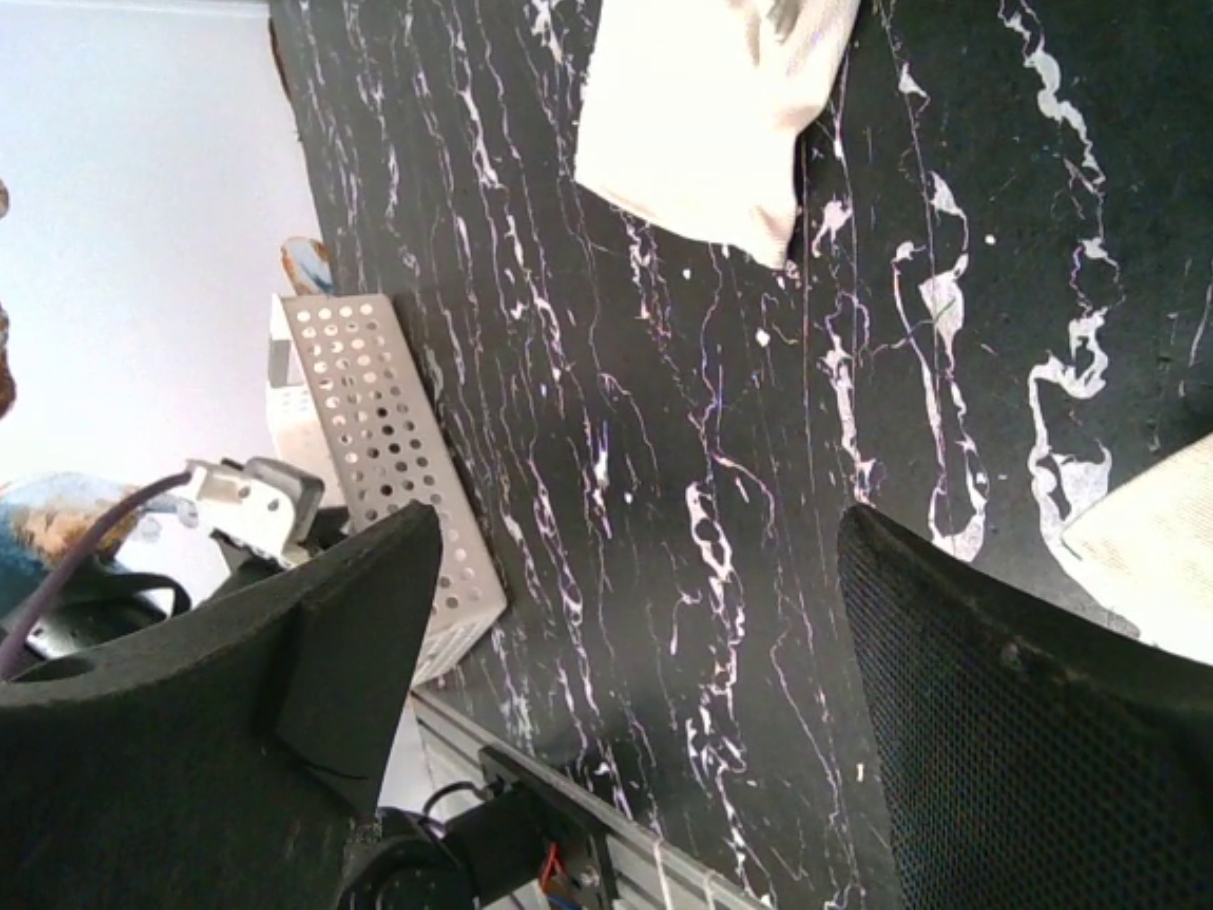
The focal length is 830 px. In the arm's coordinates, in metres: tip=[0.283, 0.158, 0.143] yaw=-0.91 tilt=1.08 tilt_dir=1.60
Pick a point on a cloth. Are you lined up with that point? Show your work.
Cloth: at (728, 3)
Going straight down, the gripper lands at: (1048, 406)
Error right in the image ≈ -0.113 m
Error up in the image ≈ 0.108 m
Image right, in the arm's axes = (cos(yaw), sin(yaw)) = (cos(-0.91), sin(-0.91)) = (0.614, -0.790)
Image up, in the arm's axes = (-sin(yaw), cos(yaw)) = (0.790, 0.614)
Move = error right * image right + error up * image up = -0.113 * (0.614, -0.790) + 0.108 * (0.790, 0.614) = (0.016, 0.156) m
Target = tip + move = (0.283, 0.158) + (0.016, 0.156) = (0.299, 0.314) m
Distance to move = sqrt(0.016^2 + 0.156^2) = 0.157 m
Lined up (within 0.02 m)? 0.157 >= 0.02, so no
